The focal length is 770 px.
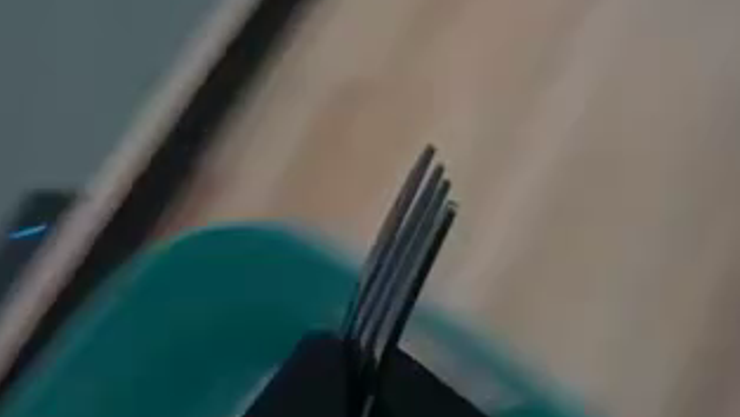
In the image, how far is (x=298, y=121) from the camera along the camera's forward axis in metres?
0.40

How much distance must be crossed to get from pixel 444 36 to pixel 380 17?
3.6 centimetres

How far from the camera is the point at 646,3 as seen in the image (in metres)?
0.43

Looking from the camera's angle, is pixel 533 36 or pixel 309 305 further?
pixel 533 36

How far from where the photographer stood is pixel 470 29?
16.62 inches

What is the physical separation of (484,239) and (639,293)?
76mm

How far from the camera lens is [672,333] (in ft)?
1.19

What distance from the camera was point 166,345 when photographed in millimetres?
289

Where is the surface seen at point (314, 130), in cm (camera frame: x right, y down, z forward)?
(-2.9, -3.9, 39.3)

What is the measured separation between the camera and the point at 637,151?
0.40 m

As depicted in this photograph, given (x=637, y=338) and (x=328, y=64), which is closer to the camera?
(x=637, y=338)

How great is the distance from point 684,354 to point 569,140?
0.382 ft

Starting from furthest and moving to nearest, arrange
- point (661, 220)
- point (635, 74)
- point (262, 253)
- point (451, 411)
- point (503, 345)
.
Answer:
point (635, 74), point (661, 220), point (503, 345), point (262, 253), point (451, 411)

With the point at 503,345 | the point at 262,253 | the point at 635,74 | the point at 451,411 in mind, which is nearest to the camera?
the point at 451,411

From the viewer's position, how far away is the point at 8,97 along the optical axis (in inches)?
53.57

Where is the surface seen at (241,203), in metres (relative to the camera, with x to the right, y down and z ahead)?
(-0.064, -0.002, 0.375)

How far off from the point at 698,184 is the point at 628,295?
0.07 meters

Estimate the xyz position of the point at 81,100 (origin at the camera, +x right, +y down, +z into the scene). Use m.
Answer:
(-0.530, -0.199, 1.359)

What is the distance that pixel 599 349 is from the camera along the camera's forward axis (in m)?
0.36

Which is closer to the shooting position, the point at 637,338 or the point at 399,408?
the point at 399,408

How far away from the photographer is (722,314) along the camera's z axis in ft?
1.21

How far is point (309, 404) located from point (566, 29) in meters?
0.38

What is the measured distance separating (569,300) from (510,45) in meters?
0.14
